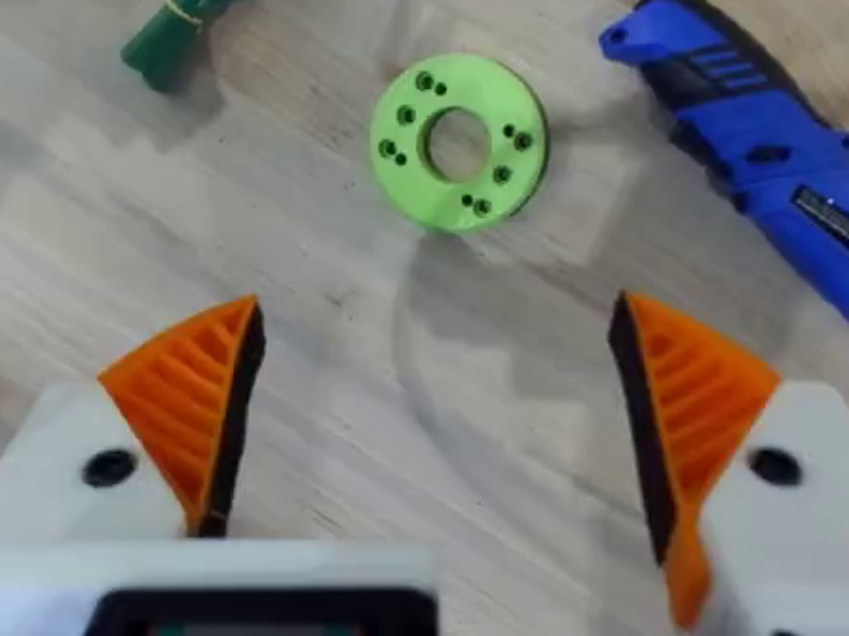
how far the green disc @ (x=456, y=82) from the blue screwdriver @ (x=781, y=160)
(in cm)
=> approx. 15.2 cm
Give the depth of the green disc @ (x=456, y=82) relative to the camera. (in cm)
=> approx. 34.3 cm
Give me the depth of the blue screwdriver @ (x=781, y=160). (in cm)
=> approx. 30.4 cm
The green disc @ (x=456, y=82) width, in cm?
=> approx. 8.8 cm
